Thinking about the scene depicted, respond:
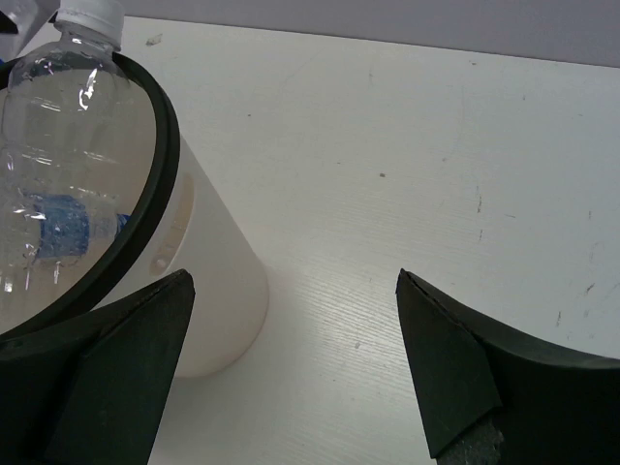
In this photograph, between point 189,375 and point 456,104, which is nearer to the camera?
point 189,375

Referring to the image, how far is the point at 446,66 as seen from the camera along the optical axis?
0.495 m

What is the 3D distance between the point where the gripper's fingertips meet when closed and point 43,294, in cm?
13.1

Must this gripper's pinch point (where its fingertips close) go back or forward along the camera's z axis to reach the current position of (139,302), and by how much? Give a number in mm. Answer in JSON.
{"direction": "back", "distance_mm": 44}

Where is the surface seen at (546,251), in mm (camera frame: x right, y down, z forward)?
(236, 13, 375)

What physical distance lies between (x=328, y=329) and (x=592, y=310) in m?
0.245

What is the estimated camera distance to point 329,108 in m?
0.501

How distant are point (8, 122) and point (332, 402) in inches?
12.53

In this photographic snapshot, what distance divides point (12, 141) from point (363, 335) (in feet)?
1.014

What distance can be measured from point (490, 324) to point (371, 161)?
38.0cm

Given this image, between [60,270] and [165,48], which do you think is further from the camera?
[165,48]

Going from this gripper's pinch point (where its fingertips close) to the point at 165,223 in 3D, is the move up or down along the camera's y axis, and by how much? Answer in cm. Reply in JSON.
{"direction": "up", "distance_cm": 2.4}

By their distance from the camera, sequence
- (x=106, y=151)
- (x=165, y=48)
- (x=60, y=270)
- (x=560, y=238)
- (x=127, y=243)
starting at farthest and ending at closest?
(x=165, y=48), (x=560, y=238), (x=106, y=151), (x=60, y=270), (x=127, y=243)

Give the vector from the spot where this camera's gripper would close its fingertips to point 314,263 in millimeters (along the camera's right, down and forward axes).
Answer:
(11, 11, 263)

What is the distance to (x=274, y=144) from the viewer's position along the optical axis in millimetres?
492

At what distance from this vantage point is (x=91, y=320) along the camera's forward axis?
0.302 feet

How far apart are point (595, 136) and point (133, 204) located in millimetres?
475

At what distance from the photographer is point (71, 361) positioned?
0.239 feet

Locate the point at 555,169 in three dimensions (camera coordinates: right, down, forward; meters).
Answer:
(0.267, -0.076, 0.409)

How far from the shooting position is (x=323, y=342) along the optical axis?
0.376m

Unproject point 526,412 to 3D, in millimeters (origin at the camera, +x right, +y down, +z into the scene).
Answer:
(36, 29, 63)

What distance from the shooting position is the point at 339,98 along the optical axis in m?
0.505

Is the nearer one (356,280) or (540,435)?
(540,435)

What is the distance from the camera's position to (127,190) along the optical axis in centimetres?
21.4

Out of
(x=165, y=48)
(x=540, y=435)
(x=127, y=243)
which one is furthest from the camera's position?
(x=165, y=48)

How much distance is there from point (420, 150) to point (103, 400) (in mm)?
430

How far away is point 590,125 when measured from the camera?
0.424m
